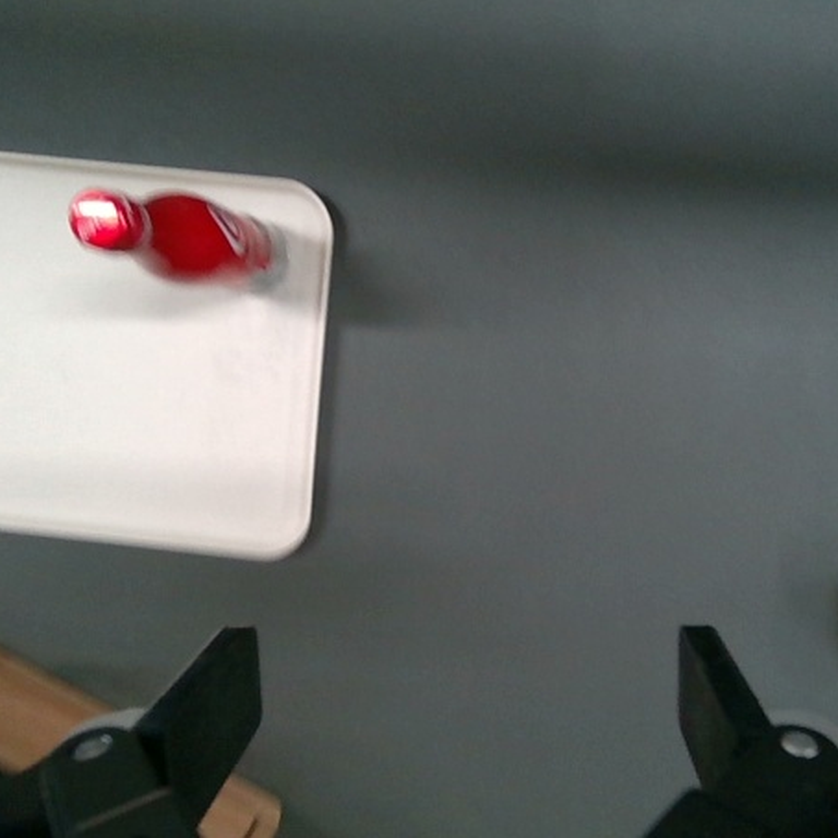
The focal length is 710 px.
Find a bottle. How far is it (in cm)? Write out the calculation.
Pixel: (183, 237)
Edges: (175, 277), (180, 194)
Apparent span = sqrt((180 - 175)^2 + (277 - 194)^2) = 83 px
True span: about 4.4 cm
Distance = focal length * true span / apparent span = 710 * 4.4 / 83 = 37.6 cm
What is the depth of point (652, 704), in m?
0.532
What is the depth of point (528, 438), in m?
0.512
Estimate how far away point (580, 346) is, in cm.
50.6
